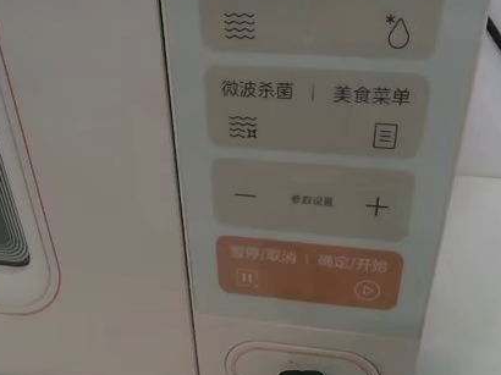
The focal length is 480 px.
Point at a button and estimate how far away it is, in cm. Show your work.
Position in the image: (341, 202)
Edge pixels: (213, 191), (409, 207)
Size in pixels = √((409 − 213)² + (207 − 191)²) = 197 px
True size ≈ 5.7 cm
Depth = focal length × true size / size in pixels = 480 × 5.7 / 197 = 13.9 cm
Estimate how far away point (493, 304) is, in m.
0.273
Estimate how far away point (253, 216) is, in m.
0.145
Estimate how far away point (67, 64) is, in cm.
13.2
